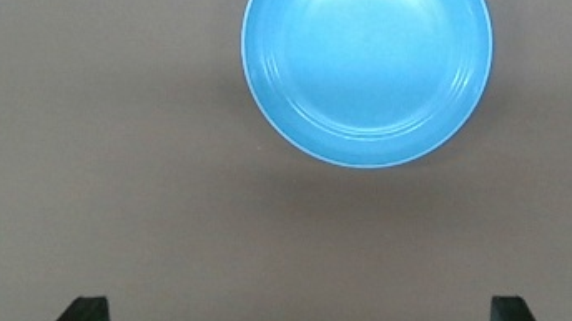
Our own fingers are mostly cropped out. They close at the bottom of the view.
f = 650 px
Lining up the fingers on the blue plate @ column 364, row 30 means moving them 2.8cm to the right and 6.0cm up.
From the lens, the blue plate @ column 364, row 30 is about 52.7cm away.
